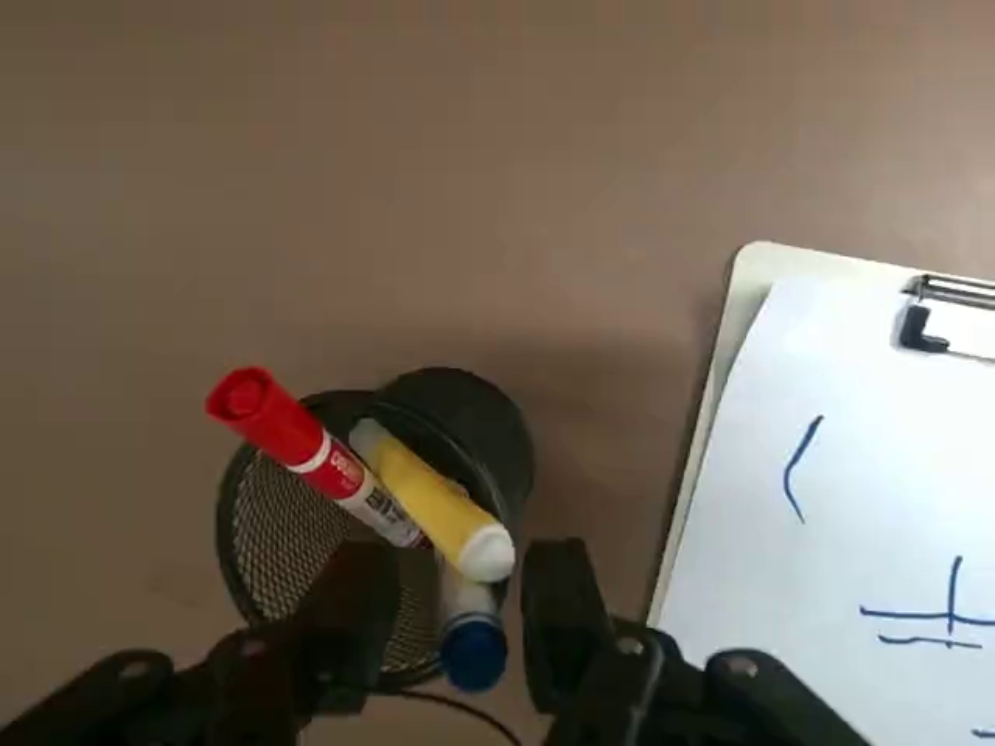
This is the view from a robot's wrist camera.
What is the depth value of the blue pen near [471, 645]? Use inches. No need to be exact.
about 5 in

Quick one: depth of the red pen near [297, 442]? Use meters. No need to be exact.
about 0.15 m

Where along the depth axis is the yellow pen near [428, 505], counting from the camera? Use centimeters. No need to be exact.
about 17 cm

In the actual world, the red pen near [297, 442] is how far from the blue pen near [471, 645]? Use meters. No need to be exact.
about 0.07 m

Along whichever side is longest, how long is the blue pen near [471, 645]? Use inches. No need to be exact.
about 1 in

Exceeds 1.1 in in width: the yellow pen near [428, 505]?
no

